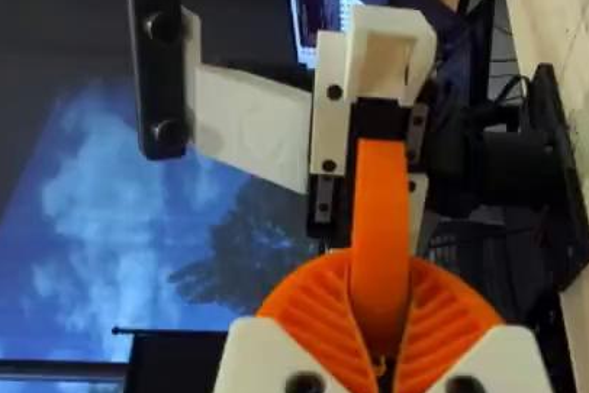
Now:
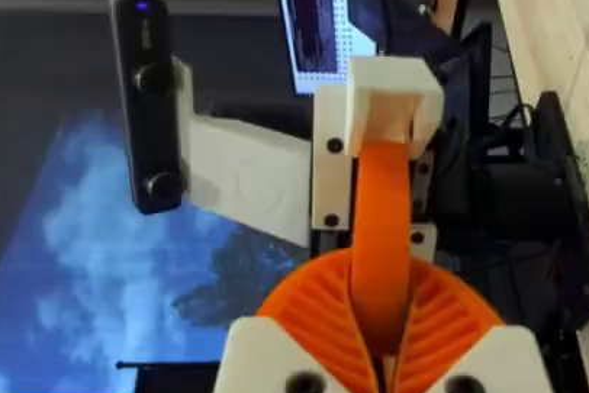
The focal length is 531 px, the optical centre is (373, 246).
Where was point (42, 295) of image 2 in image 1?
[38, 263]
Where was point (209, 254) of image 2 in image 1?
[206, 230]
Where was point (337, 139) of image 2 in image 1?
[336, 86]
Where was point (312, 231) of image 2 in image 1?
[310, 177]
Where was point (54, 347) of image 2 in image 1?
[49, 314]
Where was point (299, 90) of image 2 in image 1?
[301, 60]
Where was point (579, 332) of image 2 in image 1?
[562, 294]
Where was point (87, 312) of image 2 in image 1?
[84, 280]
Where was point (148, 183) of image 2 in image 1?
[155, 129]
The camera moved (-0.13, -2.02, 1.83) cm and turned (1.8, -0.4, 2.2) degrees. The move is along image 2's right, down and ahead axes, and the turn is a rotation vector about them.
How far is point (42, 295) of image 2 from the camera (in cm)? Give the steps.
In image 1: (38, 263)
Lens distortion: small
Without the rotation = (38, 263) rotated by (-1.8, 0.4, -2.2) degrees = (44, 292)
Shift in y = 292 − 295 = -3 px, too small to triangulate
Estimated depth ≈ 222.0 cm
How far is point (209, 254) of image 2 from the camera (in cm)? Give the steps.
In image 1: (206, 230)
Lens distortion: small
Without the rotation = (206, 230) rotated by (-1.8, 0.4, -2.2) degrees = (210, 253)
Shift in x = 210 − 209 = 1 px, too small to triangulate
Estimated depth ≈ 235.5 cm
